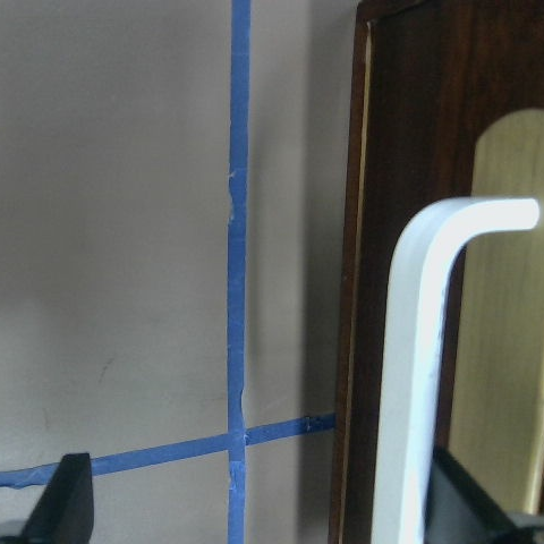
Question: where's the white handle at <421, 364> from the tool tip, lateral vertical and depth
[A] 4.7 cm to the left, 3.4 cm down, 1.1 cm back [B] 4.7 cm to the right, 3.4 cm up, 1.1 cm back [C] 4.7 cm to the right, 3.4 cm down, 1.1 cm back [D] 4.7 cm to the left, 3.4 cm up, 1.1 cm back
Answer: B

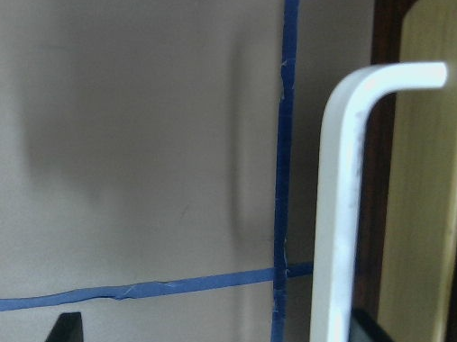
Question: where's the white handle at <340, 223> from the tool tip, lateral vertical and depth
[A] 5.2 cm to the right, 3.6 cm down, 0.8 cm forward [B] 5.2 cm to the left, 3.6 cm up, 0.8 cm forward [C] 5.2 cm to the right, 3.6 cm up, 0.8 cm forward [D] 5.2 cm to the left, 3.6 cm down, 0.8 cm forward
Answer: C

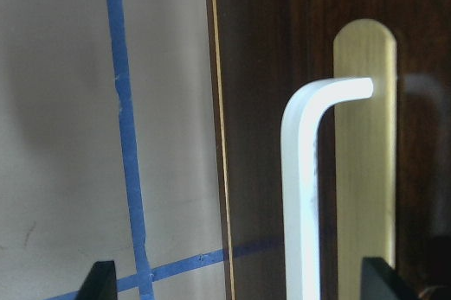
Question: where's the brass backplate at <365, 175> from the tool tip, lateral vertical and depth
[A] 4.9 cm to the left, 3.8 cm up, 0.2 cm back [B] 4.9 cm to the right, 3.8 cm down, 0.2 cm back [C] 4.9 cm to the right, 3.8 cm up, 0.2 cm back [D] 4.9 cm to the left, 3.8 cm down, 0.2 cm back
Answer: C

